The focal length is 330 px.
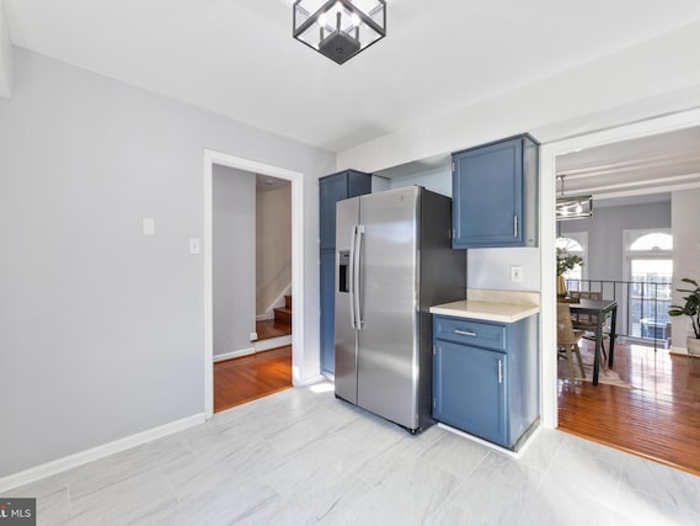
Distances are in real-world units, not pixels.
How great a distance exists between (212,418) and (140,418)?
521 mm

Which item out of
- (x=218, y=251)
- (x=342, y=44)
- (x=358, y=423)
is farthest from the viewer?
(x=218, y=251)

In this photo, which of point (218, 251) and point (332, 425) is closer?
point (332, 425)

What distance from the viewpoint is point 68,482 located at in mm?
1850

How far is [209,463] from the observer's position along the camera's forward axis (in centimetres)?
204

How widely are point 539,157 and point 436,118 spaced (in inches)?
34.1

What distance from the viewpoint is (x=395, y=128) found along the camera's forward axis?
3022 millimetres

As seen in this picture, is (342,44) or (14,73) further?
(14,73)

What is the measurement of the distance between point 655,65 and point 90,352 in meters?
3.71

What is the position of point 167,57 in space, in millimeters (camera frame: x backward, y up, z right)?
(-1977, 1243, -1103)

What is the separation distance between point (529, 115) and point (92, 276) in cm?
309

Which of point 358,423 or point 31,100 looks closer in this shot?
point 31,100

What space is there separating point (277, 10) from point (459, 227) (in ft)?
5.82

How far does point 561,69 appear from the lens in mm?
2131

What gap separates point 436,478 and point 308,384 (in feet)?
5.50

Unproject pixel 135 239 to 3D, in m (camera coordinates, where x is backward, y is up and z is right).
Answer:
(-2.24, 0.16, -1.47)

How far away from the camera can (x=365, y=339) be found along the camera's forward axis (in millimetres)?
2637

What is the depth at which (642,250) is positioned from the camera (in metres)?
6.45

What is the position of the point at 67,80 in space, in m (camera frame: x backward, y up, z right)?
(-1.99, 1.12, -1.74)

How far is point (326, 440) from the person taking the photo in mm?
2316

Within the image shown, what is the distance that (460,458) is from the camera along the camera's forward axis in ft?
6.93

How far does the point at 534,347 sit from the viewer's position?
2.43 m

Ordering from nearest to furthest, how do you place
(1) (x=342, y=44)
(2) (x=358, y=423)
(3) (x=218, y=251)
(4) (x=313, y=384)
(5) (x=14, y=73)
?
(1) (x=342, y=44) < (5) (x=14, y=73) < (2) (x=358, y=423) < (4) (x=313, y=384) < (3) (x=218, y=251)
